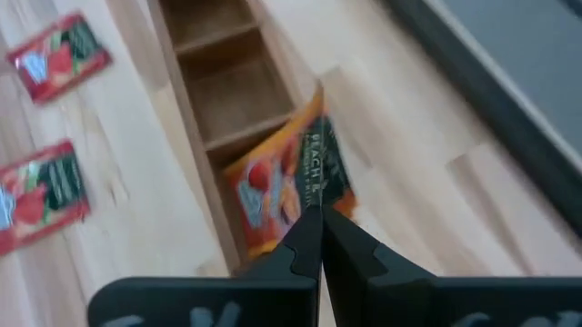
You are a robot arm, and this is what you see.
The spot at [405, 224] — depth in mm?

215 mm.

Depth reading at the spot at [79, 121] in mm?

244 mm.

For the log: distance between the spot at [281, 59] and the spot at [177, 41] in mm?

109 mm.

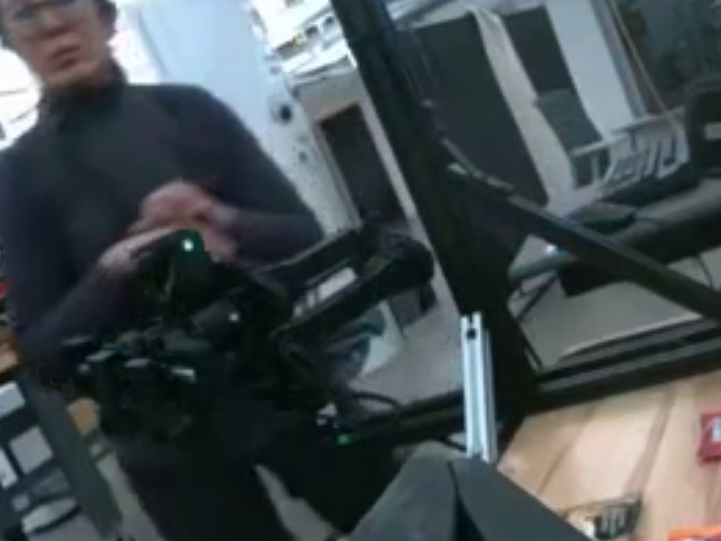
The spot at [426, 534] — depth in mm?

81 mm.

Depth reading at the spot at [92, 514] in mm?

3733 mm.

For the log: distance between the spot at [484, 374] and the spot at [667, 194] in mm?

608 mm.

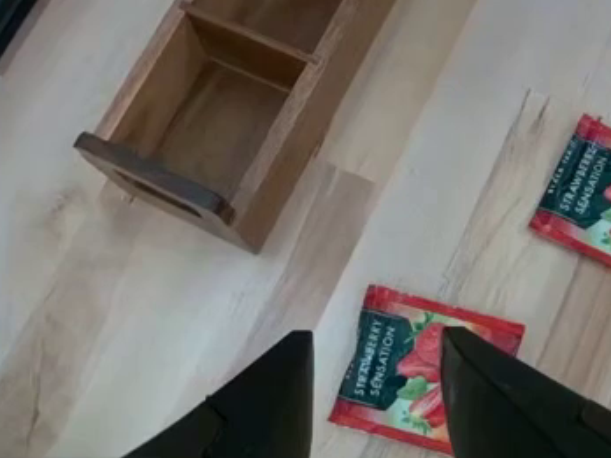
The spot at [446, 225] — depth in mm?

273 mm.

Depth reading at the red strawberry sachet at [422, 367] in mm?

251 mm.

For the log: distance between the red strawberry sachet at [422, 367] and the spot at [11, 404] in mm?

196 mm.

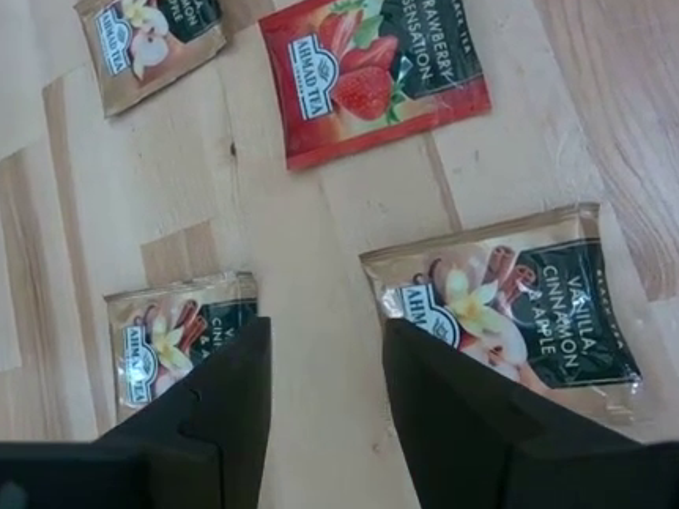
The vanilla packet at [506, 315] — depth in mm?

169 mm.

Depth reading at the spot at [244, 74] in mm?

210 mm.

For the log: distance between the spot at [353, 350] and the spot at [202, 399] in mm?

124 mm.

